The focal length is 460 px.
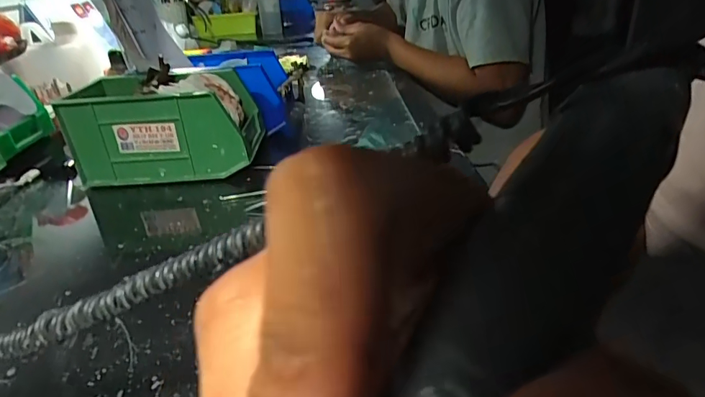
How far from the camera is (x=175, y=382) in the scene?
23.1cm

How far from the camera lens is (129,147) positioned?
0.431 metres

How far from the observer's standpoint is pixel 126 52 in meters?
0.497

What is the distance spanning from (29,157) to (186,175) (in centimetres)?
23.6

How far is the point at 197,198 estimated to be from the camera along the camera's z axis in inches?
17.44

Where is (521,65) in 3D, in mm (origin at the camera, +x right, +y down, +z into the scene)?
(264, -208, 712)

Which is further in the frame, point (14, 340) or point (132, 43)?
point (132, 43)

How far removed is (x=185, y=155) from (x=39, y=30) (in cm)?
45.1

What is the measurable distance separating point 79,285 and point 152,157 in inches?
6.26

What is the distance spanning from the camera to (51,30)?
0.688 m

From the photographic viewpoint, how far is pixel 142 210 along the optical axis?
0.455 meters

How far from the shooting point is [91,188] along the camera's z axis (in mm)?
446

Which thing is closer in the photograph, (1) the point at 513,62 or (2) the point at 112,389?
(2) the point at 112,389

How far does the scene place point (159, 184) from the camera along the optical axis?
1.457 ft

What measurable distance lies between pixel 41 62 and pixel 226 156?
451mm

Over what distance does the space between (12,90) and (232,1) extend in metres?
1.229

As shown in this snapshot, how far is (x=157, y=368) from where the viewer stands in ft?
0.788

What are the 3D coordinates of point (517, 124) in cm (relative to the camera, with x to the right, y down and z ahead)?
(29.4, -13.2, 81.3)

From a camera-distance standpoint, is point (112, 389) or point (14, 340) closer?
point (14, 340)

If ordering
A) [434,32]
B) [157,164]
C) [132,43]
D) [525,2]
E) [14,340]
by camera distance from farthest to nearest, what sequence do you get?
[434,32] > [525,2] > [132,43] > [157,164] > [14,340]

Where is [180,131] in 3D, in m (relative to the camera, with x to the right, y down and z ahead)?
(-0.160, -0.062, 0.424)

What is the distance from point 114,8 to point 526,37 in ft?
1.822

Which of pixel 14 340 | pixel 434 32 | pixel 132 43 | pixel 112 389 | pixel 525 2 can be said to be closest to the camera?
pixel 14 340
